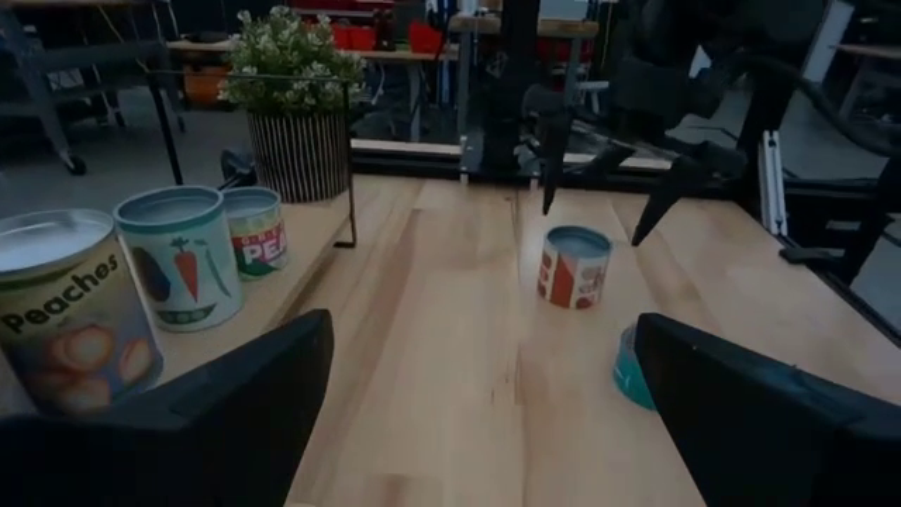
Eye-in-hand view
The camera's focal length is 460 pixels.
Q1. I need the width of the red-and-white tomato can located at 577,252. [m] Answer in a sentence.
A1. In reality, the red-and-white tomato can located at 577,252 is 0.057 m wide.

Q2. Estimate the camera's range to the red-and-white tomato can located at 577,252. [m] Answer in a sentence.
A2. In this image, the depth of the red-and-white tomato can located at 577,252 is roughly 0.429 m.

